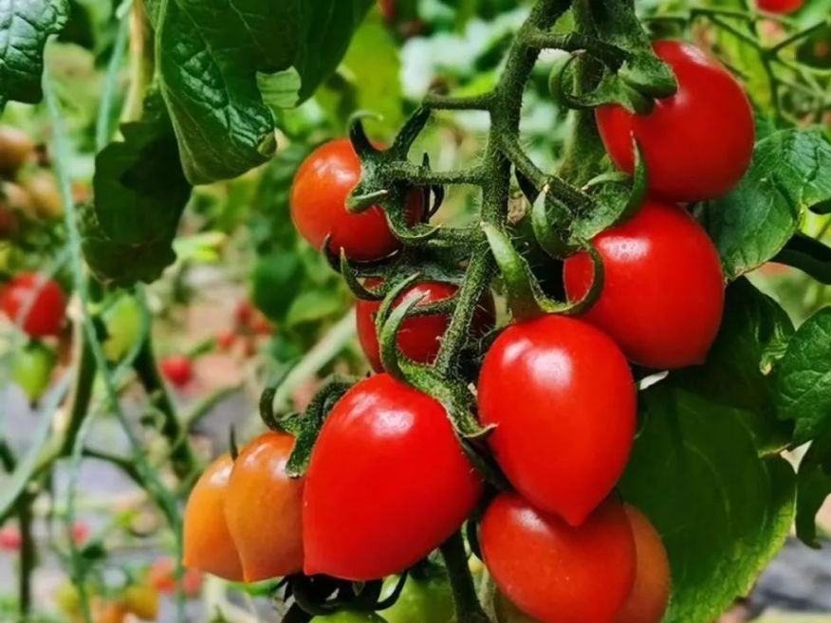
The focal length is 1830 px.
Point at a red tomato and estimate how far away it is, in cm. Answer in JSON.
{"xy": [559, 412], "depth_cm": 34.3}
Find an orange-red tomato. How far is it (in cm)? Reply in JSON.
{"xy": [266, 508], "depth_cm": 38.3}
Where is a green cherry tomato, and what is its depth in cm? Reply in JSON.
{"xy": [421, 620], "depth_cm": 42.8}
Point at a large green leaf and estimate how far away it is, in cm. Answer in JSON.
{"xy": [714, 467], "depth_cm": 46.7}
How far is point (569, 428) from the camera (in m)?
0.34
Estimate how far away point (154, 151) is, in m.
0.45
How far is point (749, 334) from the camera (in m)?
0.40
